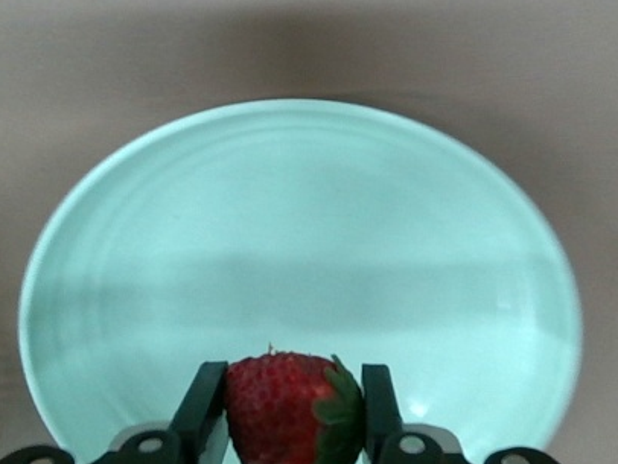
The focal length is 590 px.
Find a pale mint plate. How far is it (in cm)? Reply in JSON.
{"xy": [289, 224], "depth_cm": 21.4}
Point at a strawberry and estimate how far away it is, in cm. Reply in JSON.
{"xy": [293, 403], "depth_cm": 13.2}
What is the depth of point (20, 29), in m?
0.192
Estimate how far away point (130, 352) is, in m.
0.232
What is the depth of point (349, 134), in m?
0.195
